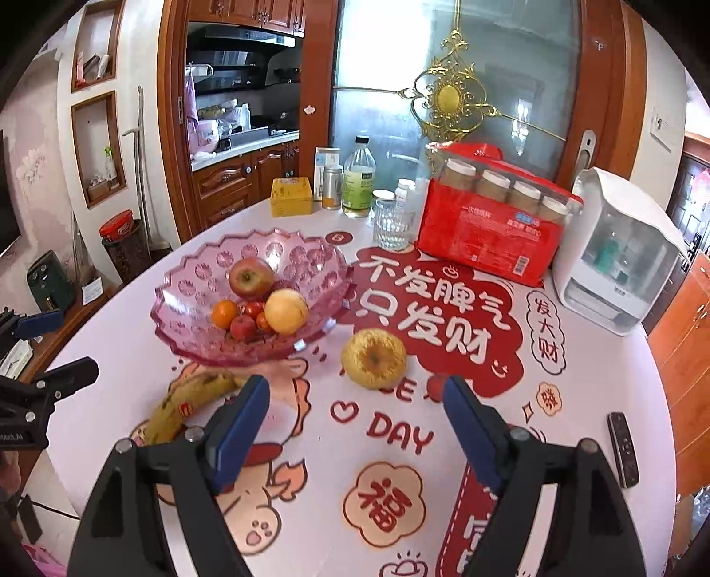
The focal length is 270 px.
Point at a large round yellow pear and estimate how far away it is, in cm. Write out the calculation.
Position in the image: (284, 309)
Endpoints: (270, 326), (301, 295)
Size in the image = √((301 − 270)² + (326 − 295)²) = 44 px
True size ≈ 5.1 cm
Distance from the camera = focal length × true size / size in the image = 270 × 5.1 / 44 = 31.3 cm
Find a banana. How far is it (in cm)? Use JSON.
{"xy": [200, 389], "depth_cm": 24.7}
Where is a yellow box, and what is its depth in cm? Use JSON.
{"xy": [292, 195], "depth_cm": 60.8}
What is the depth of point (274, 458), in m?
0.232
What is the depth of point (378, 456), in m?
0.243
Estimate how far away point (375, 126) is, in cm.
58.7
